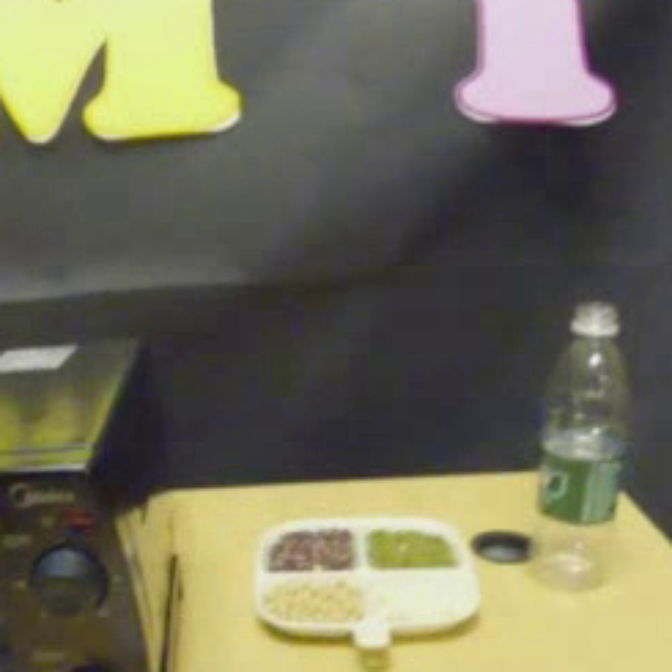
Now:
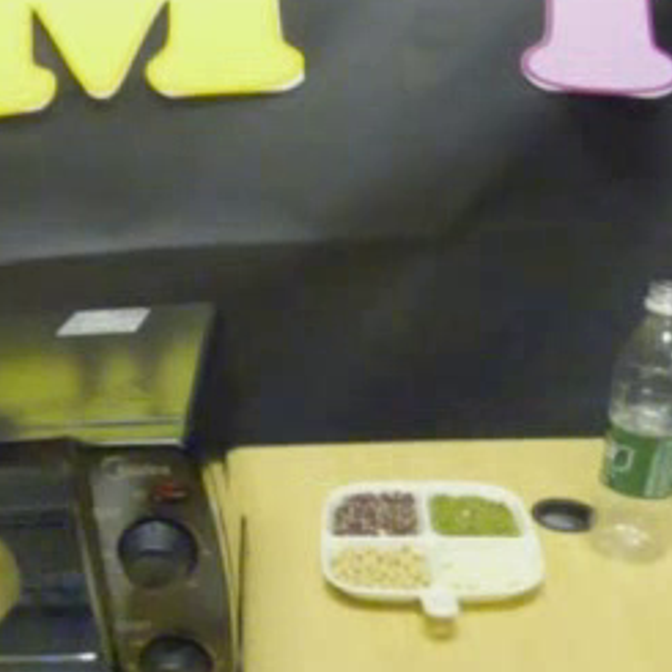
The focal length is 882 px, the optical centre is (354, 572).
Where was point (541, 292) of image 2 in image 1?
[481, 327]
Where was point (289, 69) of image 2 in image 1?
[224, 109]
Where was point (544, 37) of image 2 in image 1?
[477, 67]
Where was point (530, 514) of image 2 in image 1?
[469, 546]
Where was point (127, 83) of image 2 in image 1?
[65, 127]
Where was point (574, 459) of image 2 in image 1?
[513, 491]
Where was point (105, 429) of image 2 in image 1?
[19, 457]
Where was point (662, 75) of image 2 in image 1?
[596, 101]
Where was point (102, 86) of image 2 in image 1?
[41, 130]
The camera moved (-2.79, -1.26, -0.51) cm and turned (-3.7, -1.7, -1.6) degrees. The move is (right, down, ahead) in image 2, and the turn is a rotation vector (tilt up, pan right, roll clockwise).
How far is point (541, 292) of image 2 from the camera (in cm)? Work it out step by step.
Match in image 1: (481, 327)
Lens distortion: too large to triangulate
Depth by eye: about 83.2 cm
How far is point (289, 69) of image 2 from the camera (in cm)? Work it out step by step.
Match in image 1: (224, 109)
Lens distortion: too large to triangulate
Depth by eye: about 69.8 cm
